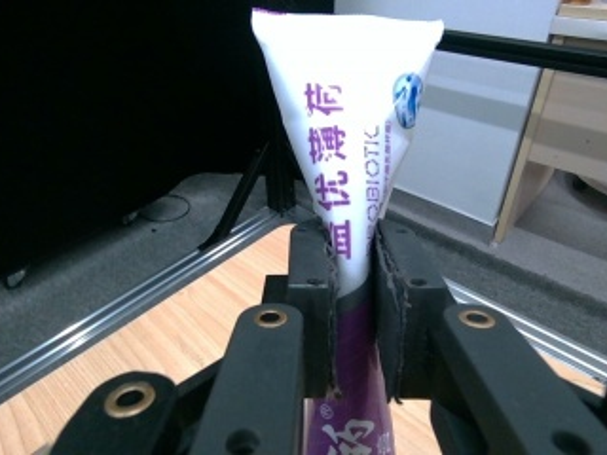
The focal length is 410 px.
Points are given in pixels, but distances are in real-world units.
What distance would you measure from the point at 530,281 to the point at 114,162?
1.428 meters

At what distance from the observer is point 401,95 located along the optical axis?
3.31 inches

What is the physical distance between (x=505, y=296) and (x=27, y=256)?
4.989ft

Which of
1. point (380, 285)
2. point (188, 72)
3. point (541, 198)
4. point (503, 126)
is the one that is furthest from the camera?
point (541, 198)

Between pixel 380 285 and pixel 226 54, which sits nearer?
pixel 380 285

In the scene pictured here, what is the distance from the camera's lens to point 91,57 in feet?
4.018

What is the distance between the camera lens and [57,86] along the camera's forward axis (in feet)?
3.906

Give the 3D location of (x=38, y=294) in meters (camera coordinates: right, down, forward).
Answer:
(-0.872, 0.222, 1.371)

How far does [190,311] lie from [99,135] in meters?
1.149

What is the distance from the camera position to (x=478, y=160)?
131.8 cm

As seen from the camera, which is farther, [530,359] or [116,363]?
[116,363]

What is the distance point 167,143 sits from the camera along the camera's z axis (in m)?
1.578

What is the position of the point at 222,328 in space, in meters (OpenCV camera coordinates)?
(-0.078, 0.099, 0.405)

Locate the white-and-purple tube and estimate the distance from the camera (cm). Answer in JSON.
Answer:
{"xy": [351, 162], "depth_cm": 8.6}

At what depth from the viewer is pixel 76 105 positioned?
1.255 m

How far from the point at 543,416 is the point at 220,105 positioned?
69.17 inches

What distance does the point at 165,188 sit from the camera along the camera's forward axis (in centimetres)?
166.7

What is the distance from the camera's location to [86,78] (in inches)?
48.88
